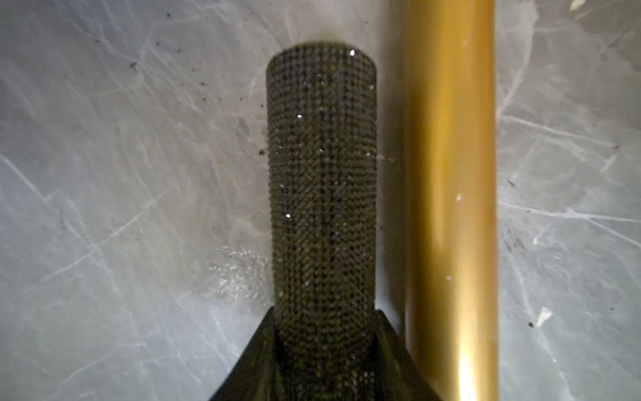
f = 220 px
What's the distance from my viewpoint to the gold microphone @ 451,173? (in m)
Around 0.080 meters
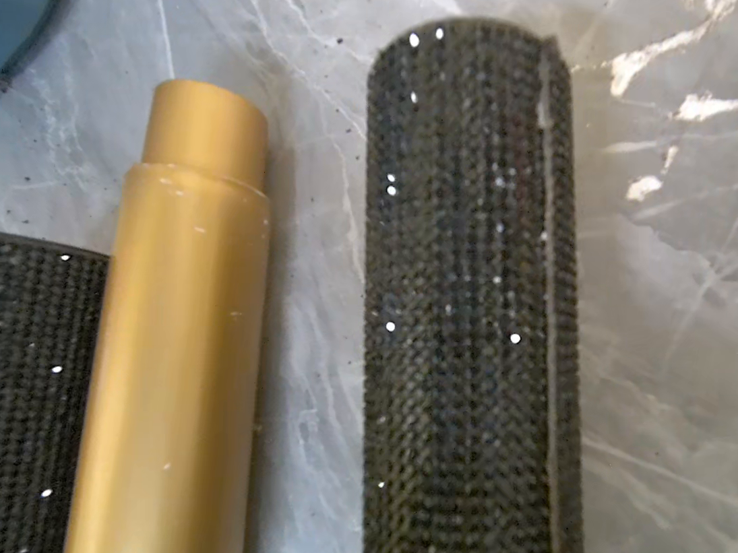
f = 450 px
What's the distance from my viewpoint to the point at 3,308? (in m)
Around 0.118 meters
